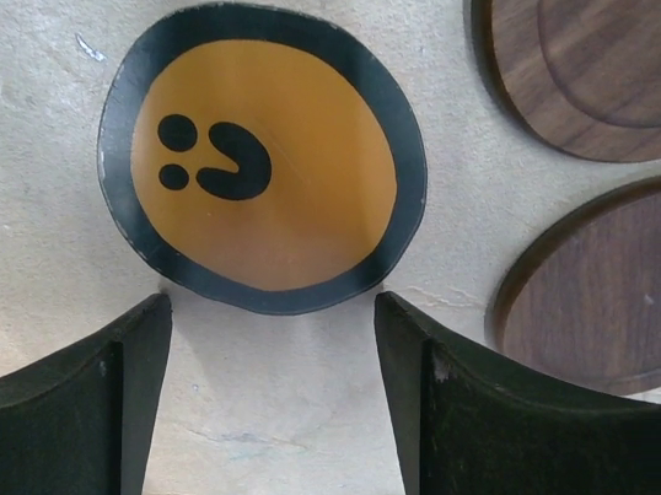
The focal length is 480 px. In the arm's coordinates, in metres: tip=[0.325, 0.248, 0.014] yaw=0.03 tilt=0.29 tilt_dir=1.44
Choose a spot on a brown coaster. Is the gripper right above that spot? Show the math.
Brown coaster: pixel (578, 305)
Spot straight below the gripper: (272, 297)
Gap right in the image ≈ 0.095 m
Gap up in the image ≈ -0.003 m
Image right, in the arm's axes = (cos(yaw), sin(yaw)) = (cos(0.03), sin(0.03)) = (1.000, 0.030)
Image up, in the arm's axes = (-sin(yaw), cos(yaw)) = (-0.030, 1.000)
Move = gap right · image right + gap up · image up = 0.095 · (1.000, 0.030) + (-0.003) · (-0.030, 1.000) = (0.095, 0.000) m
Goal = tip + move = (0.325, 0.248) + (0.095, 0.000) = (0.420, 0.248) m
Length of the move = √(0.095² + 0.000²) = 0.095 m
Lined up (within 0.02 m)? 0.095 ≥ 0.02, so no
